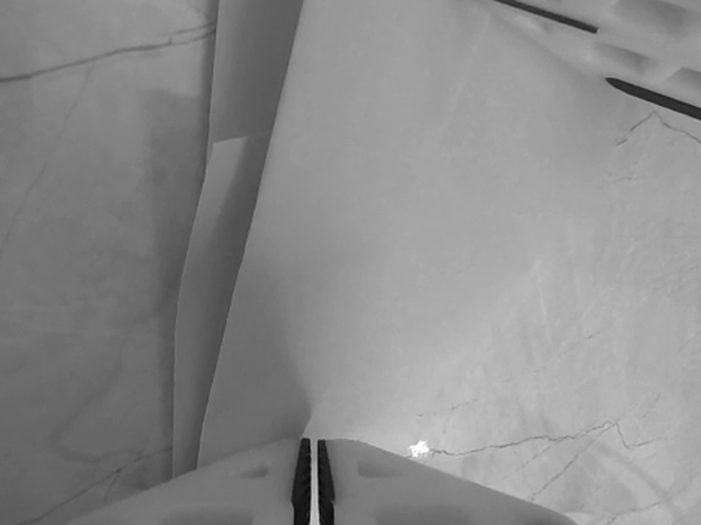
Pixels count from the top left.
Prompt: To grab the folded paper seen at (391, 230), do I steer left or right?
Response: Looks like right.

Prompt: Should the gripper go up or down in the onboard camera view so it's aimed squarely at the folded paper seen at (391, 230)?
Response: Needs to go up.

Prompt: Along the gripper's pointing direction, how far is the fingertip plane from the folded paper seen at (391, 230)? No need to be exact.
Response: Roughly 2 centimetres ahead of the tips.

